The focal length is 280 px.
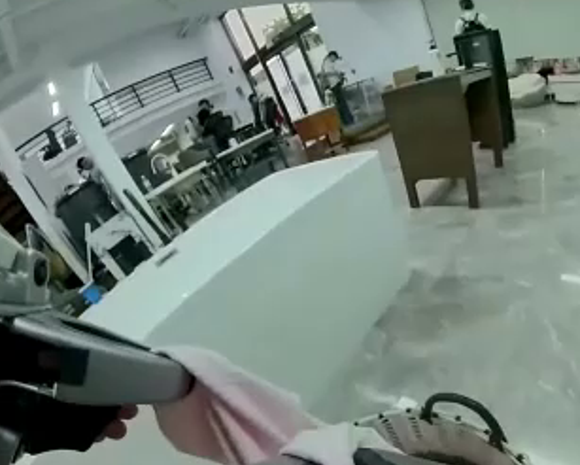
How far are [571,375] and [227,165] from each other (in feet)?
13.844

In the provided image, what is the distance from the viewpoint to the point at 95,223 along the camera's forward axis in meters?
3.133

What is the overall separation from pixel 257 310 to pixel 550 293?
3.306ft

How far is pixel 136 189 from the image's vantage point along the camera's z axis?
326.7cm

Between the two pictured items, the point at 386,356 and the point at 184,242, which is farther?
the point at 184,242

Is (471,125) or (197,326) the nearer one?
(197,326)

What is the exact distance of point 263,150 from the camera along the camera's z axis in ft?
14.397

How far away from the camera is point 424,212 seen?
5.541 ft

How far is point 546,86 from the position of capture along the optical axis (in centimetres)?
327.6

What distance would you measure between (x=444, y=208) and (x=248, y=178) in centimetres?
309.9

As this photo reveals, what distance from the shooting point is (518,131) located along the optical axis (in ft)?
8.168

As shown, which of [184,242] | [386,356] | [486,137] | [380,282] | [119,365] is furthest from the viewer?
[486,137]

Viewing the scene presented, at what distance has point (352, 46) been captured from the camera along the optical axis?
5.362 metres

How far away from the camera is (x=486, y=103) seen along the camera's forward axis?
1.758 m

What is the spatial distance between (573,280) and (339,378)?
96.7cm

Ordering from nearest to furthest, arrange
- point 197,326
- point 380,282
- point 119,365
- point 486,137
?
point 119,365 < point 197,326 < point 380,282 < point 486,137

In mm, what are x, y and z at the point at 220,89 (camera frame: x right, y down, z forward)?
(-1539, -3074, 6273)

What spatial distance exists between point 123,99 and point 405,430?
7.066 meters

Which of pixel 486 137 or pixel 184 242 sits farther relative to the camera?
pixel 486 137

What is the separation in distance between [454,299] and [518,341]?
1.018 feet

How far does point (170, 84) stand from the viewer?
5.915 meters

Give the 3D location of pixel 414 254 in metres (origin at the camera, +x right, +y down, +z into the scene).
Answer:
(0.615, 0.090, 1.346)

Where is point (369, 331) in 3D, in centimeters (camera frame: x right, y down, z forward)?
(29.9, 37.4, 102.0)
